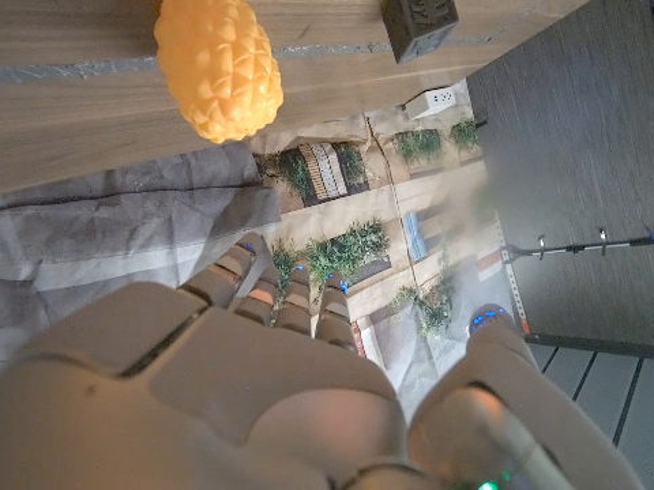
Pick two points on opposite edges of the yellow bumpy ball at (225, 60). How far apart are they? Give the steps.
Actual size ≈ 7.4 cm
Edge pixels: (167, 82), (268, 45)
Size in pixels = √((268 − 167)² + (82 − 45)²) = 108 px
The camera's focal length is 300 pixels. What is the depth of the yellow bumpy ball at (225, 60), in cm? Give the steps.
Depth = focal length × actual size / size in pixels = 300 × 7.4 / 108 = 20.6 cm
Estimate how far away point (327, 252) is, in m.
0.646
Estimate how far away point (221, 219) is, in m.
0.562
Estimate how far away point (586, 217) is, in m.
1.789
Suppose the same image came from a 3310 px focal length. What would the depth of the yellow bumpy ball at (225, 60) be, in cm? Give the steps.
Depth = focal length × actual size / size in pixels = 3310 × 7.4 / 108 = 226.8 cm
